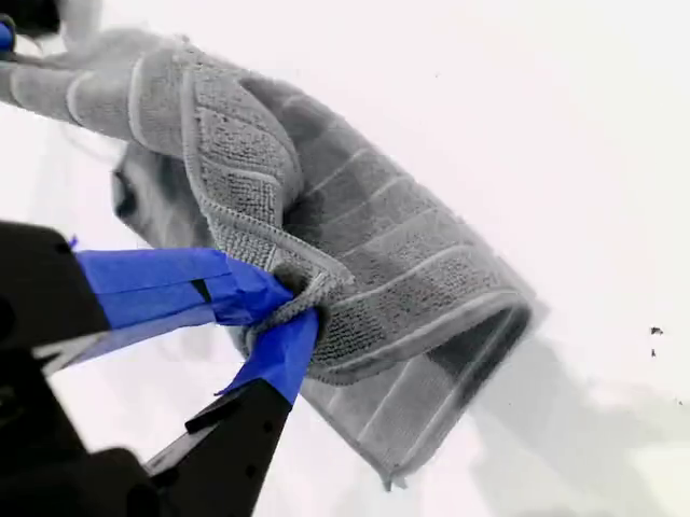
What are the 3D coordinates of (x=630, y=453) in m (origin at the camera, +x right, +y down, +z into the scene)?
(0.104, 0.073, 0.181)

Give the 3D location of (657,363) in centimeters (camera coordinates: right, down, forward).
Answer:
(11.1, 3.8, 17.6)

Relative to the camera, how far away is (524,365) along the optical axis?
20.7 centimetres

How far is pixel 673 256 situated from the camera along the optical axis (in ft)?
0.580

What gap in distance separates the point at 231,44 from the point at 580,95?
22.2cm

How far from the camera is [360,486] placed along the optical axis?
0.256 meters

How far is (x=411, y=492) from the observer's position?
238 millimetres

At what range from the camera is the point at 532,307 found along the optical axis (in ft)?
0.675

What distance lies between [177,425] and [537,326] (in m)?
0.281

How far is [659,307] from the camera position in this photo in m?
0.177

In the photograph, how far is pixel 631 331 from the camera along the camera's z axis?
7.16 inches

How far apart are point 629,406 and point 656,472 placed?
0.025 meters

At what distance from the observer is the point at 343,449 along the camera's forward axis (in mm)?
265

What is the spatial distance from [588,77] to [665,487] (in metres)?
0.159

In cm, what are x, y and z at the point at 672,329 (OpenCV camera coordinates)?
(11.5, 2.5, 17.4)

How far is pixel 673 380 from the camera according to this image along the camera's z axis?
173mm
